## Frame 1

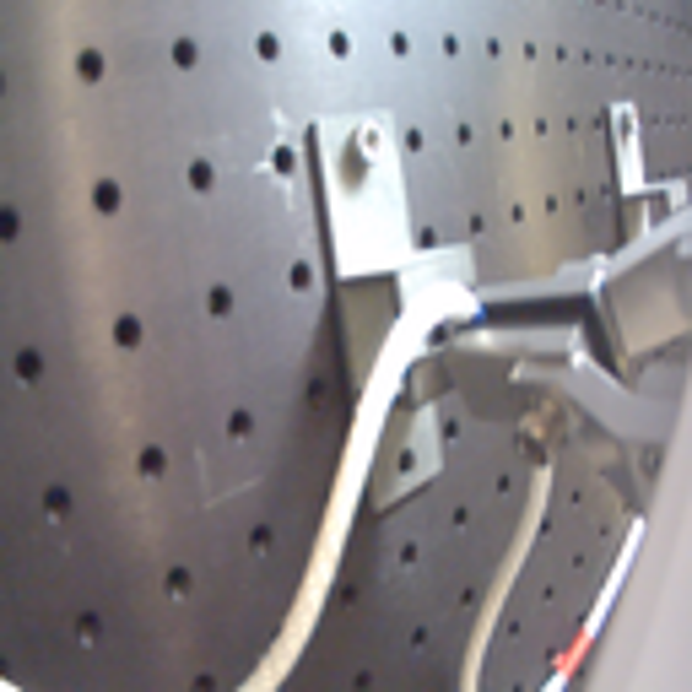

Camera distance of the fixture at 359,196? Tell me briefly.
The camera is 16.1 cm from the fixture at 359,196.
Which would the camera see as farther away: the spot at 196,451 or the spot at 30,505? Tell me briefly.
The spot at 196,451 is the more distant one.
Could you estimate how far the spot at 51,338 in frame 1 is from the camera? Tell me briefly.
It's about 11.6 cm away.
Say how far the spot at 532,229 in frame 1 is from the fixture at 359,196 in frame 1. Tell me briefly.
I get 8.8 cm.
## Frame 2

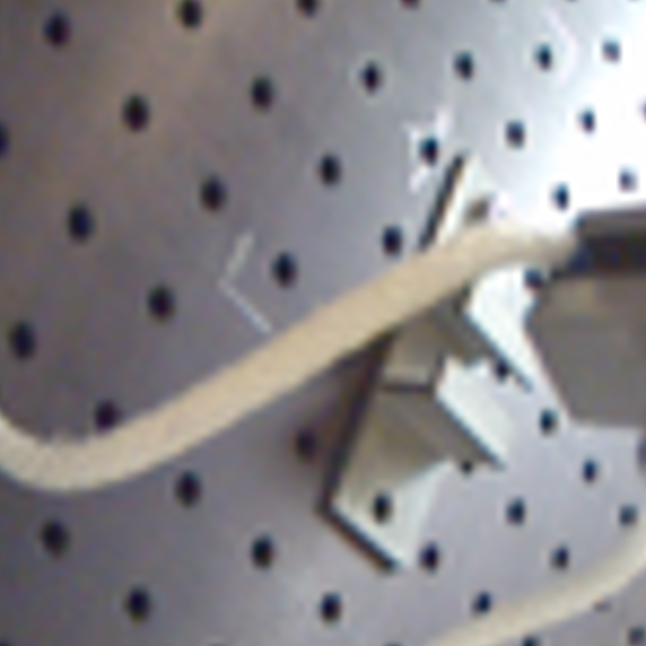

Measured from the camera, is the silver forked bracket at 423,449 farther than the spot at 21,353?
Yes.
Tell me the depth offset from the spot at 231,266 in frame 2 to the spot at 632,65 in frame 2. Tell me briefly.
It's 8.3 cm farther away.
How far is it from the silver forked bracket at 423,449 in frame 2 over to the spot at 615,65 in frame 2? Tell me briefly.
My estimate is 13.0 cm.
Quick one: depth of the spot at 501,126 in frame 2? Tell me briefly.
Somewhere near 27.4 cm.
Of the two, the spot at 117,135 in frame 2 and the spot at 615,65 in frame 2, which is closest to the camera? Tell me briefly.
The spot at 117,135 in frame 2 is closer to the camera.
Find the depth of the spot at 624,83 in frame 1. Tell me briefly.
Around 26.7 cm.
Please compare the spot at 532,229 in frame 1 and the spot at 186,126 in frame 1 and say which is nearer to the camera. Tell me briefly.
The spot at 186,126 in frame 1.
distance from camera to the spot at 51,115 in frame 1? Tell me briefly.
The camera is 11.4 cm from the spot at 51,115 in frame 1.
